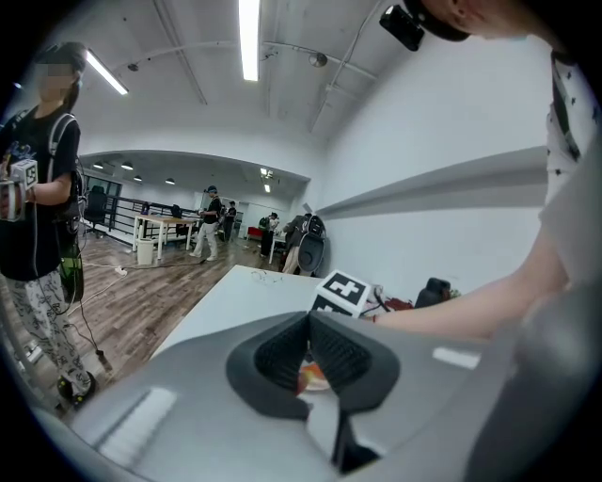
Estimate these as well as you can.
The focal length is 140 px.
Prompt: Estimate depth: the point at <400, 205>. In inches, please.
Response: 36.1 in

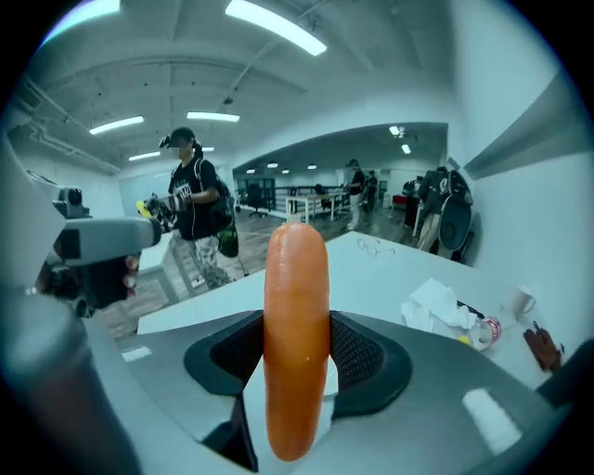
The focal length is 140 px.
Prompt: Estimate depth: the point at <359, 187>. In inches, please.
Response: 112.5 in

